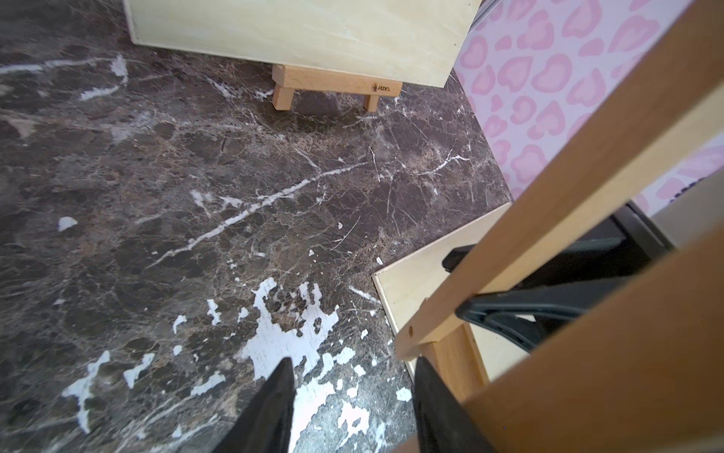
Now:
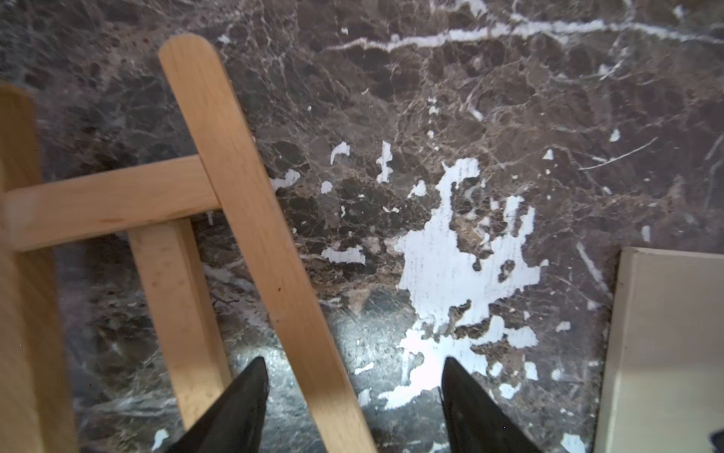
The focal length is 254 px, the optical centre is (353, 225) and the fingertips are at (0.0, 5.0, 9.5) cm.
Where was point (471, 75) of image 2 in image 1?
[248, 236]
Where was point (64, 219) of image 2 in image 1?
out of view
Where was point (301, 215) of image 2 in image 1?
[165, 378]
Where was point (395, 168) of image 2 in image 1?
[222, 311]
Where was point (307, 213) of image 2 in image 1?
[169, 375]
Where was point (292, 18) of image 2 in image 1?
[112, 263]
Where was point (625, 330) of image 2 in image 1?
[391, 315]
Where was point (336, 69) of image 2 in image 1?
[156, 276]
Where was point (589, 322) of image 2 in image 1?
[376, 322]
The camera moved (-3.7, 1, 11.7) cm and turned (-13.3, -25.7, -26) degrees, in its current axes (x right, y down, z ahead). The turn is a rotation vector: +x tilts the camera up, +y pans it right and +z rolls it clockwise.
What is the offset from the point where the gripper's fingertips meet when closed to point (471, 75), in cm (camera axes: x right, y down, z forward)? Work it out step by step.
Same point in image 1: (248, 236)
Lens distortion: small
Without the rotation = (248, 236) rotated by (13.3, 25.7, 26) degrees = (382, 158)
Parallax in x = 382 - 471 = -89 px
Pixels from centre = 382 - 353 = 29 px
Depth = (focal length · move right - pixels from centre · move ahead) / parallax = (254 · (-3.7) - 29 · 11.7) / (-89) = (-939.8 - 339.3) / (-89) = -1279.1 / (-89) = 14.4 cm
Right of the camera ≈ 6.7 cm
Down from the camera ≈ -8.0 cm
From the fingertips = (right, down, depth) - fingertips = (6.7, -8.0, 14.4) - (0.0, 5.0, 9.5) = (6.7, -13.0, 4.9) cm
Between the fingers? no
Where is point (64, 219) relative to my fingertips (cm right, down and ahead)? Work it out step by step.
Same point in image 1: out of view, so can't triangulate
Estimated depth ≈ 8.6 cm
Right of the camera = (x - centre x) · depth / focal length = (64 - 353) · 8.6 / 254 = -9.8 cm
Down from the camera = (y - centre y) · depth / focal length = (219 - 225) · 8.6 / 254 = -0.2 cm
From the fingertips = (right, down, depth) - fingertips = (-9.8, -0.2, 8.6) - (0.0, 5.0, 9.5) = (-9.8, -5.2, -0.9) cm
Between the fingers? no
